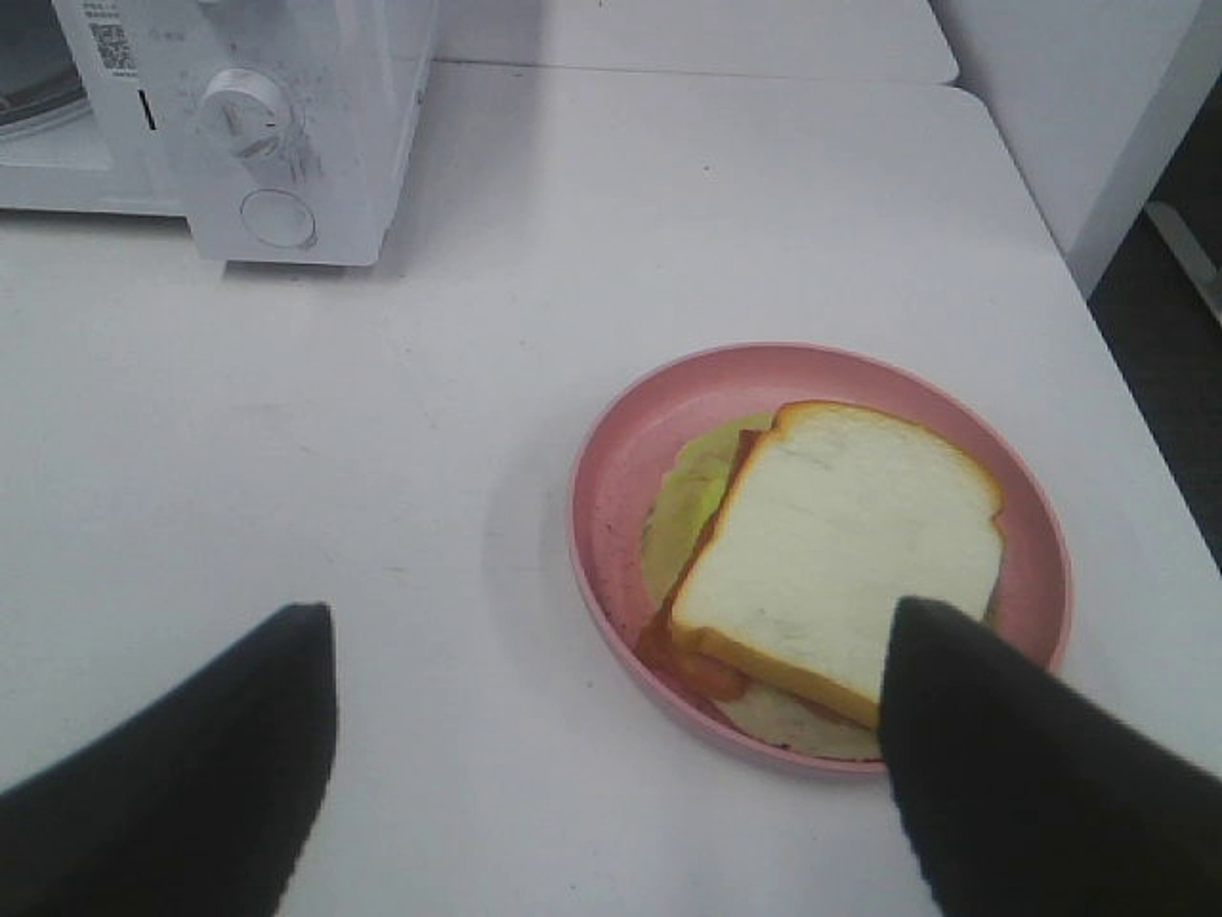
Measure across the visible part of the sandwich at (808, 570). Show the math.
Actual span ≈ 14.7 cm
Edges: (713, 706), (911, 423)
Span in the image = √((911 - 713)² + (706 - 423)²) = 345 px
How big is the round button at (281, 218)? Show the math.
Actual span ≈ 3.5 cm
Edges: (243, 218), (314, 218)
Span in the image = 314 - 243 = 71 px
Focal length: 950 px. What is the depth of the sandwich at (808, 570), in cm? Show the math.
Distance from the camera = focal length × actual span / span in the image = 950 × 14.7 / 345 = 40.5 cm
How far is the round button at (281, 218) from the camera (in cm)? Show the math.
Distance from the camera = focal length × actual span / span in the image = 950 × 3.5 / 71 = 46.8 cm
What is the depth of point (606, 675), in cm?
38.1
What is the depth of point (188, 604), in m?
0.392
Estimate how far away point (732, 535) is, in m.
0.369
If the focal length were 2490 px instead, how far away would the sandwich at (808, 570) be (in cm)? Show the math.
Distance from the camera = focal length × actual span / span in the image = 2490 × 14.7 / 345 = 106.1 cm
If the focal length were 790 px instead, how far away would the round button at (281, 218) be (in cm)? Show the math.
Distance from the camera = focal length × actual span / span in the image = 790 × 3.5 / 71 = 38.9 cm
